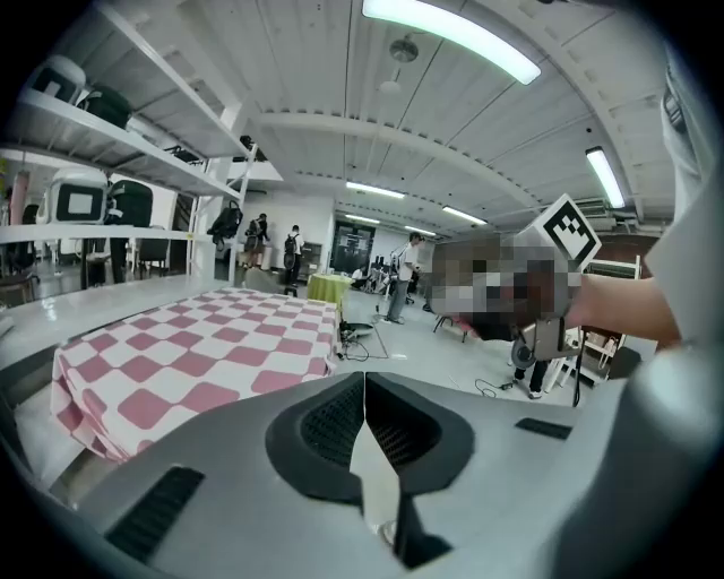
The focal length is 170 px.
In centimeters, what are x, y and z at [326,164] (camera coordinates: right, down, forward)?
(-78.0, -261.4, 309.4)

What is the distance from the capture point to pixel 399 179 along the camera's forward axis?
3.25 meters

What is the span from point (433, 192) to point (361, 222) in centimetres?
228.2

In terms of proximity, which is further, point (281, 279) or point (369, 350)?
point (281, 279)

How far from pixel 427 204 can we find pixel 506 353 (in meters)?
3.87

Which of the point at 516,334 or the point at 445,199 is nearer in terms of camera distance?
the point at 516,334

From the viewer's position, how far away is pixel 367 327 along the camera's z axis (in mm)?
2341

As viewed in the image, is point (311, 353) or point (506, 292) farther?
point (311, 353)

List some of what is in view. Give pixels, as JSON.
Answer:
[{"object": "tablecloth", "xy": [192, 362]}]

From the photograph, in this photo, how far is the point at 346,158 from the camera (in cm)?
280.3

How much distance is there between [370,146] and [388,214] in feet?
9.06

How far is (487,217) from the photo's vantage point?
3.86 meters

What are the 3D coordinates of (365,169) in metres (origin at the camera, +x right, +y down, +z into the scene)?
(0.053, -2.466, 3.102)

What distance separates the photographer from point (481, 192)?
2.85 m

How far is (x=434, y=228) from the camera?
528.4 cm

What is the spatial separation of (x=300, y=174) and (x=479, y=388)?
5144 mm

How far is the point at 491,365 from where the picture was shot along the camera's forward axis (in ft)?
6.21

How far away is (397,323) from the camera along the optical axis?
3070 mm
